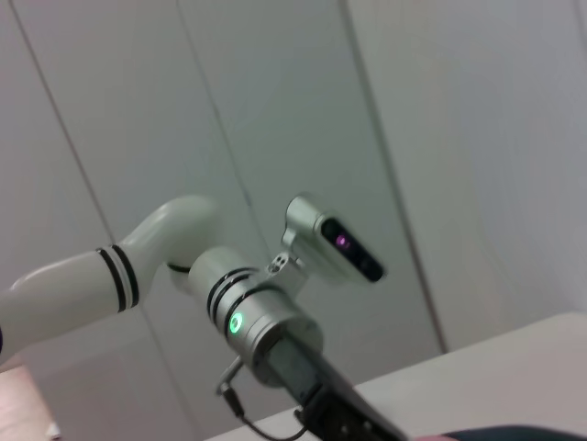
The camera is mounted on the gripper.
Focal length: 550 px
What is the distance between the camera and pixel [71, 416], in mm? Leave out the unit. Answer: 1544
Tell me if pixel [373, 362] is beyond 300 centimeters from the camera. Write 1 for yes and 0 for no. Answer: 0
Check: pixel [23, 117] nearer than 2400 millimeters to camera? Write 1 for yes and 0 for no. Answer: 1
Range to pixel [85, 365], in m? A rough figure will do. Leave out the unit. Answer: 1.51
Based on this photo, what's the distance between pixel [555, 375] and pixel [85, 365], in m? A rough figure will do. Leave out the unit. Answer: 1.23
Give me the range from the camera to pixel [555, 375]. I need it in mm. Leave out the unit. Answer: 688
